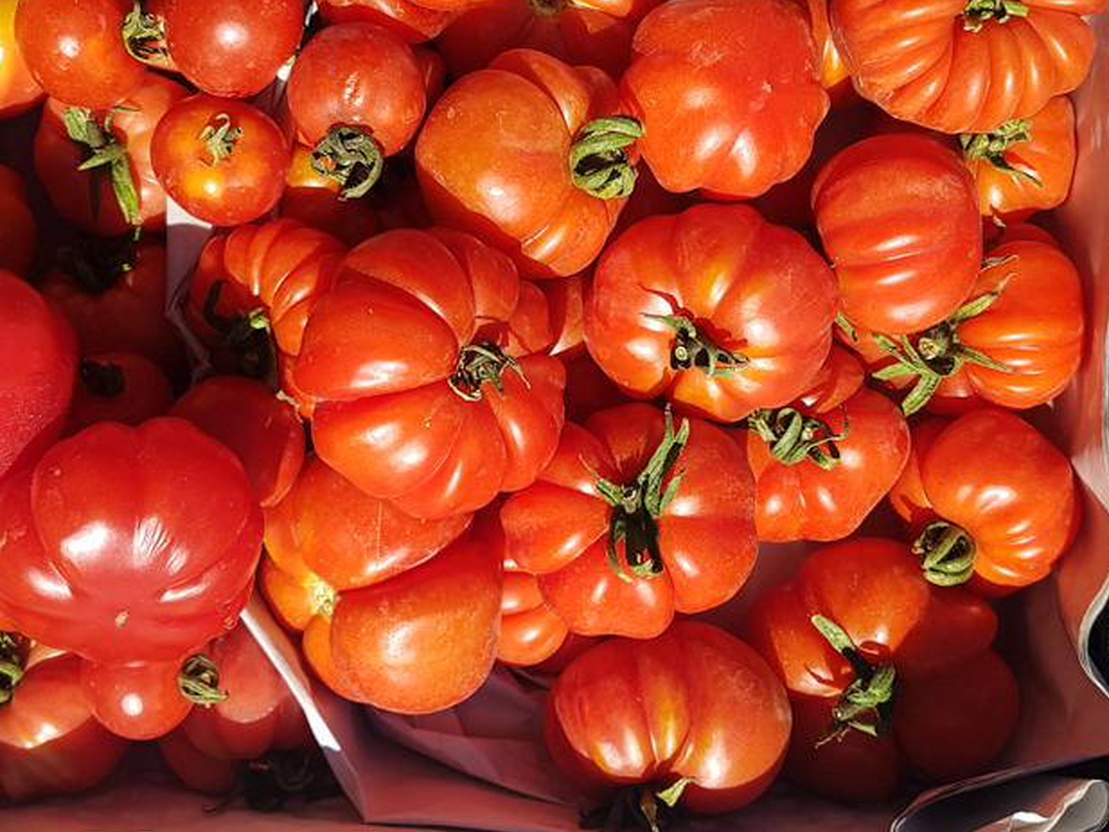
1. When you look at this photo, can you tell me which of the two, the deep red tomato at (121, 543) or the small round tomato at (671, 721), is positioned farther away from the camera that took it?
The small round tomato
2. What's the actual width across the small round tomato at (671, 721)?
6.7cm
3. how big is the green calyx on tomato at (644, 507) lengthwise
4.3cm
